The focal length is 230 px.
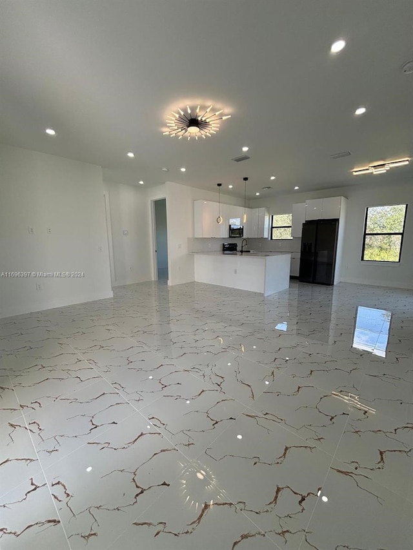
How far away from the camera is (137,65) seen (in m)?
2.02

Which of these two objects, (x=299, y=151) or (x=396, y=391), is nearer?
(x=396, y=391)

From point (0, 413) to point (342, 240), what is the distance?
773 cm

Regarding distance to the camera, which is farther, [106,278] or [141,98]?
[106,278]

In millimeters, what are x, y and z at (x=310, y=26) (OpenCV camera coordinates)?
(760, -1817, 1642)

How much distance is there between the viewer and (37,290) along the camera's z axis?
4156mm

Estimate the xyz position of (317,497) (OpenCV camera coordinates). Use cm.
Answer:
(56, 113, 114)

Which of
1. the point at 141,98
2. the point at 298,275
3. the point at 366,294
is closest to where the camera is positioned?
the point at 141,98

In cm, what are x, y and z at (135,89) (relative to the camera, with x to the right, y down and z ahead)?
(-73, -191, 231)

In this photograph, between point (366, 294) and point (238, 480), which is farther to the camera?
point (366, 294)

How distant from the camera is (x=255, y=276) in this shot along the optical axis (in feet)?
17.6

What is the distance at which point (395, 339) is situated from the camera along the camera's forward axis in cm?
293

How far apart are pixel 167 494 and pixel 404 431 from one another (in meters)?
1.60

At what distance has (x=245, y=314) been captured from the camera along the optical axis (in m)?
3.92

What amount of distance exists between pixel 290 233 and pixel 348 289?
107 inches

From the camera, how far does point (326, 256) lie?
248 inches

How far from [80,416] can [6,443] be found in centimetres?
42

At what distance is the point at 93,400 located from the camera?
6.07 ft

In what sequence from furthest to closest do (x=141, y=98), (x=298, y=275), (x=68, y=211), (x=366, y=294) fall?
(x=298, y=275), (x=366, y=294), (x=68, y=211), (x=141, y=98)

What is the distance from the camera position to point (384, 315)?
384cm

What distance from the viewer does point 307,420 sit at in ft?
5.36

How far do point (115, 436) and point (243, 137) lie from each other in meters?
3.85

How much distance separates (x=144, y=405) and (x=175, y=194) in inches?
213
